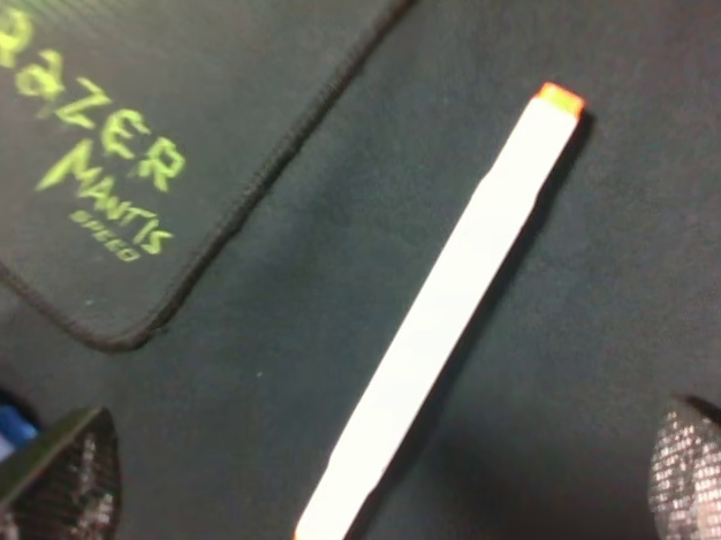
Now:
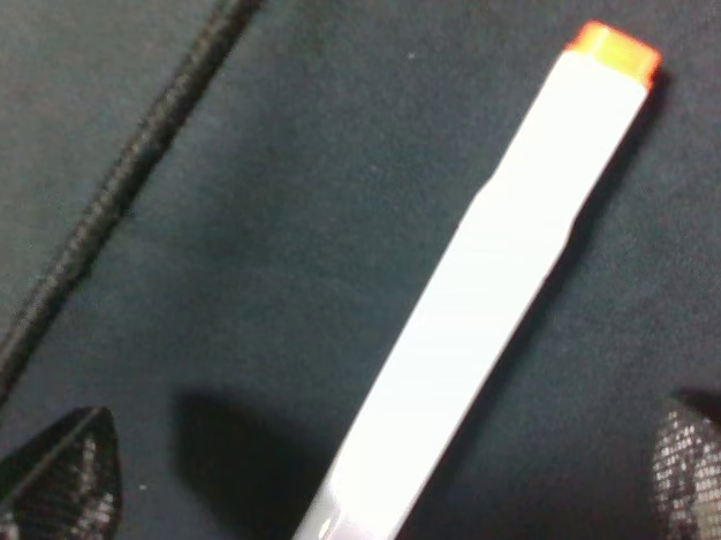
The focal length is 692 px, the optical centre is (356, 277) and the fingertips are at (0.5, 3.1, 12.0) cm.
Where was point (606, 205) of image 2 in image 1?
[556, 191]
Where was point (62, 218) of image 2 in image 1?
[231, 192]
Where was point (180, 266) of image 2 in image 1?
[298, 224]
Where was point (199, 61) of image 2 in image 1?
[323, 101]
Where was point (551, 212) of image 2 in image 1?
[518, 199]
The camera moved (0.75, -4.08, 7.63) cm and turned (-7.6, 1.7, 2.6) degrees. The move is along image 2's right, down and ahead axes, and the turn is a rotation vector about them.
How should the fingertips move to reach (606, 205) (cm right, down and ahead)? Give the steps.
Match in image 1: (556, 191)
Lens distortion: small
Without the rotation = (556, 191) rotated by (7.6, -1.7, -2.6) degrees = (533, 88)
Disparity in y = 88 − 205 = -117 px
Pixels from centre = 88 − 277 = -189 px
Depth = (focal length × move down − pixels from centre × move ahead) ÷ disparity = (692 × (-4.08) − (-189) × 7.63) ÷ (-117) = (-2823.36 − (-1442.07)) ÷ (-117) = -1381.29 ÷ (-117) = 11.8 cm
Right of the camera = (x − centre x) × depth ÷ focal length = (606 − 356) × 11.8 ÷ 692 = 4.3 cm
Down from the camera = (y − centre y) × depth ÷ focal length = (205 − 277) × 11.8 ÷ 692 = -1.2 cm
From the fingertips = (right, down, depth) − fingertips = (4.3, -1.2, 11.8) − (0.5, 3.1, 12.0) = (3.8, -4.3, -0.2) cm
Would closing now pinch that exact spot? no
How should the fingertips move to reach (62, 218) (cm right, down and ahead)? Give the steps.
Match in image 1: (231, 192)
Lens distortion: small
Without the rotation = (231, 192) rotated by (7.6, -1.7, -2.6) degrees = (200, 102)
Disparity in x = 200 − 62 = 138 px
Pixels from centre = 200 − 356 = -156 px
Depth = (focal length × move right − pixels from centre × move ahead) ÷ disparity = (692 × 0.75 − (-156) × 7.63) ÷ 138 = (519 − (-1190.28)) ÷ 138 = 1709.28 ÷ 138 = 12.4 cm
Right of the camera = (x − centre x) × depth ÷ focal length = (62 − 356) × 12.4 ÷ 692 = -5.3 cm
Down from the camera = (y − centre y) × depth ÷ focal length = (218 − 277) × 12.4 ÷ 692 = -1.1 cm
From the fingertips = (right, down, depth) − fingertips = (-5.3, -1.1, 12.4) − (0.5, 3.1, 12.0) = (-5.8, -4.2, 0.4) cm
Would closing now pinch that exact spot? no
